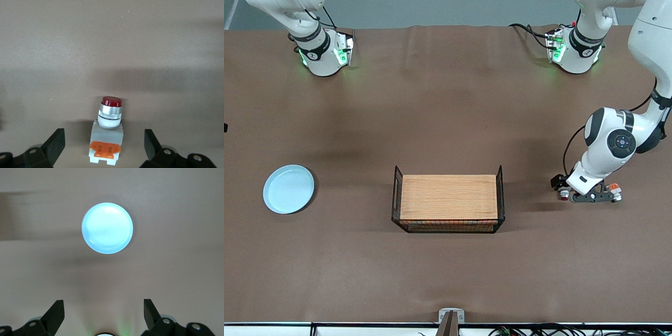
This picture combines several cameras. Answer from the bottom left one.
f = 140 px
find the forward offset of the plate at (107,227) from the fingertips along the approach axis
0.36m ahead.
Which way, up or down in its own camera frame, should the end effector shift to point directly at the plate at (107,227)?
Nudge it up.
